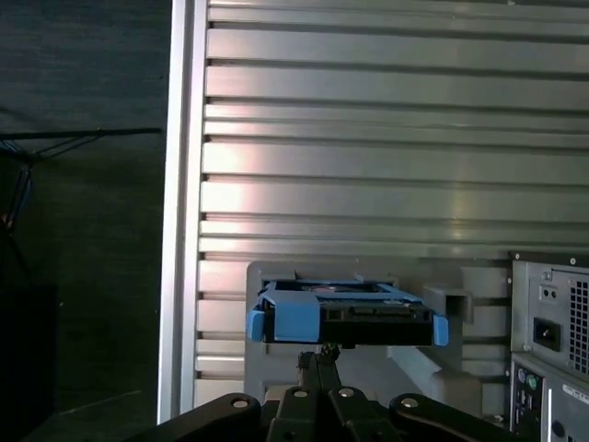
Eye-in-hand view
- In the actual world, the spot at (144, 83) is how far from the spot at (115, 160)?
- About 10.9 inches.
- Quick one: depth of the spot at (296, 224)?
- About 14.6 inches.
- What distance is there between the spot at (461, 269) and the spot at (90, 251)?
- About 45.8 inches.
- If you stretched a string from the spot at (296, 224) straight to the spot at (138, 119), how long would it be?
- About 41.3 inches.
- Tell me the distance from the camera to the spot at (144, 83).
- About 47.7 inches.
